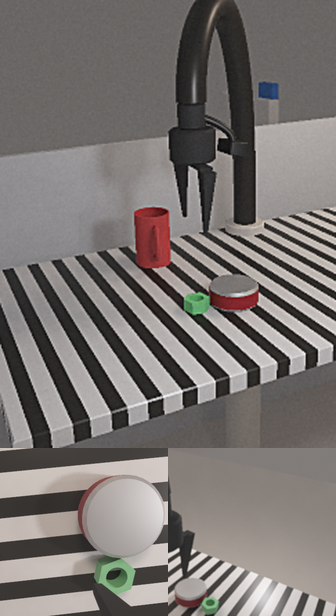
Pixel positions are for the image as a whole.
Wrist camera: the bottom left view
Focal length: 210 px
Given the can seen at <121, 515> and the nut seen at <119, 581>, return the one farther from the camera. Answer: nut
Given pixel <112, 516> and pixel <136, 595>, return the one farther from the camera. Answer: pixel <136, 595>
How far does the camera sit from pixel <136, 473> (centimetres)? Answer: 24.8
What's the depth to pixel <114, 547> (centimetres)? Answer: 22.4
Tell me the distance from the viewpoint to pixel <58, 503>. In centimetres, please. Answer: 23.8
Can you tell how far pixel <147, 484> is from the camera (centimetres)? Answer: 21.6
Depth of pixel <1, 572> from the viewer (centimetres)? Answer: 24.2
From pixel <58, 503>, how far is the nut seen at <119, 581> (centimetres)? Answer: 11.6
